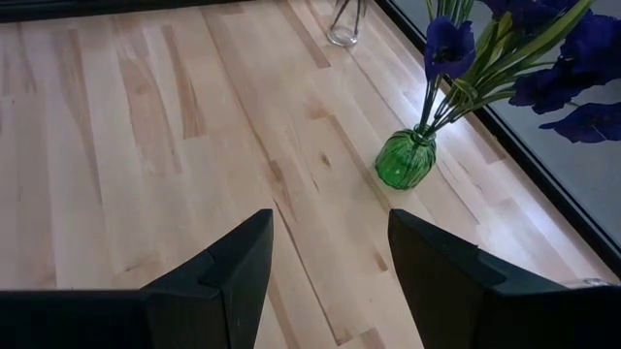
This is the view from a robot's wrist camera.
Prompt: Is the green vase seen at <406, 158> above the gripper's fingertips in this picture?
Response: Yes

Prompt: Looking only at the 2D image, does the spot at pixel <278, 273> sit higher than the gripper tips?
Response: No

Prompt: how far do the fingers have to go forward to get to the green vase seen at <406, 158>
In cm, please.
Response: Approximately 26.0 cm

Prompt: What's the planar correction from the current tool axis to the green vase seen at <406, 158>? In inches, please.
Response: Right: 4.1 in; down: 2.4 in

